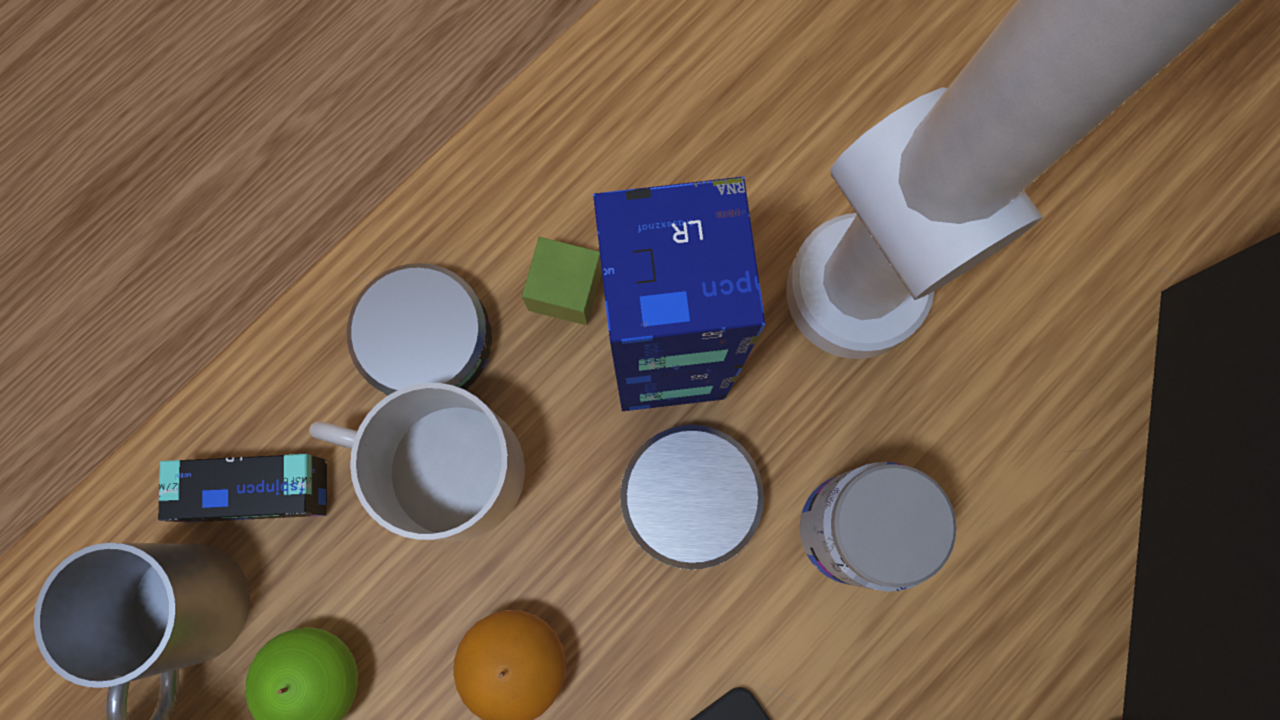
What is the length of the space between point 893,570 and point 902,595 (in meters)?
0.118

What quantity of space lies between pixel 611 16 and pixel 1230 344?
1.416 ft

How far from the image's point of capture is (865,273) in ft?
1.808

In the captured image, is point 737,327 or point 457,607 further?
point 457,607

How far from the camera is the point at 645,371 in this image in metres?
0.516

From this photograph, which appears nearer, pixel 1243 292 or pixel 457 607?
pixel 1243 292

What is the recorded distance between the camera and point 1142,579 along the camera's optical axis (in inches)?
24.67

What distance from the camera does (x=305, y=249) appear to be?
145.6 cm

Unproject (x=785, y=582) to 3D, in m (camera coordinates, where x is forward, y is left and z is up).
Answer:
(0.637, -0.089, -0.136)

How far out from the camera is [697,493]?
61.2cm

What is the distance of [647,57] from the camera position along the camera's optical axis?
699 mm

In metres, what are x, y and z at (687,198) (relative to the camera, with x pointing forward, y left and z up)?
(0.445, -0.020, 0.069)

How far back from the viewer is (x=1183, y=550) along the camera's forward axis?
58.5cm

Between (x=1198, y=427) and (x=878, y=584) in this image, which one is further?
(x=1198, y=427)

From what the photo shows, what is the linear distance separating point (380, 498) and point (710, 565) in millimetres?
195

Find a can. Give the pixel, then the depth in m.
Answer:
(692, 497), 0.612 m

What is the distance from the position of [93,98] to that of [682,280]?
4.509 ft

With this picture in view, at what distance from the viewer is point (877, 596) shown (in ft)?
2.084
